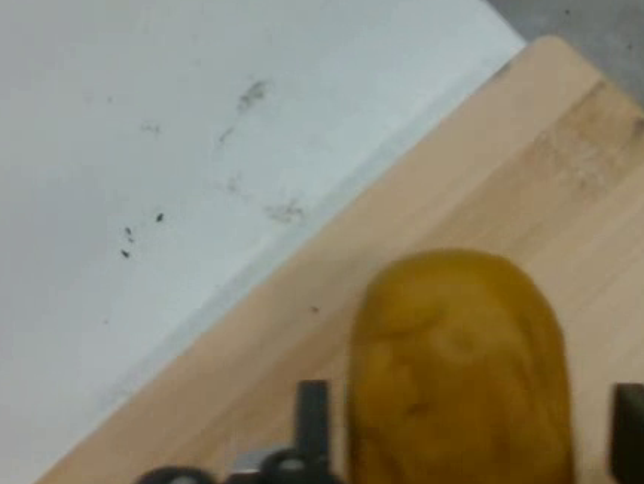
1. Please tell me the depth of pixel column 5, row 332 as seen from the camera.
0.272 meters.
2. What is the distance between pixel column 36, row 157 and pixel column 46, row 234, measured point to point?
0.027 meters.
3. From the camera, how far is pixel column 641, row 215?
0.239 meters.
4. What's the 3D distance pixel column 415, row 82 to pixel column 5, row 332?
0.146 meters.
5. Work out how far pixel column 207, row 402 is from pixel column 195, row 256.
0.048 meters.
